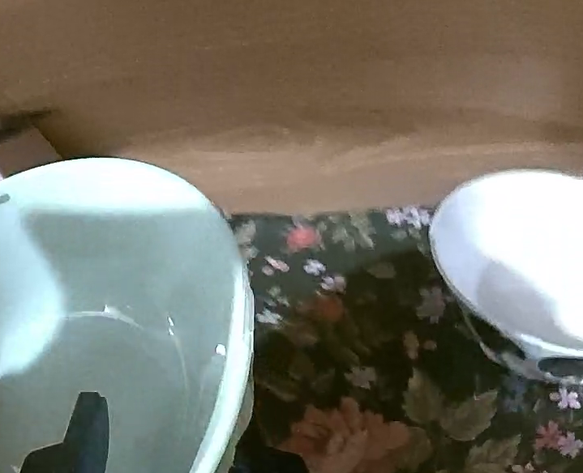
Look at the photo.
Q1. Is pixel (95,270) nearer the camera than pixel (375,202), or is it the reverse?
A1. Pixel (95,270).

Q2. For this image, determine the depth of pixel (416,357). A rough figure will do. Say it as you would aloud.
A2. Twenty-five centimetres.

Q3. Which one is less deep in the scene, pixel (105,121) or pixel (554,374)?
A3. Pixel (554,374).

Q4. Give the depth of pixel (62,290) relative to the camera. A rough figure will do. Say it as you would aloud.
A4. Sixteen centimetres.

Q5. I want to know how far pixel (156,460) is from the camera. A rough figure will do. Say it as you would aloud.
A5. Thirteen centimetres.

